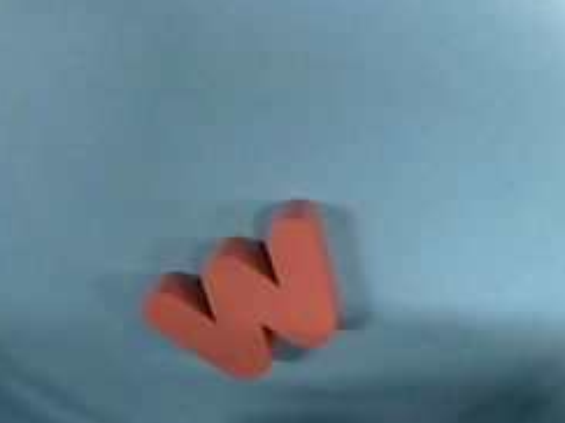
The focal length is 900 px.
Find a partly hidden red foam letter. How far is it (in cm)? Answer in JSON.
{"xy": [256, 294], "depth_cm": 16.0}
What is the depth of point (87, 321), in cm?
16.7
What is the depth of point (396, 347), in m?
0.168
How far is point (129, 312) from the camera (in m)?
0.167
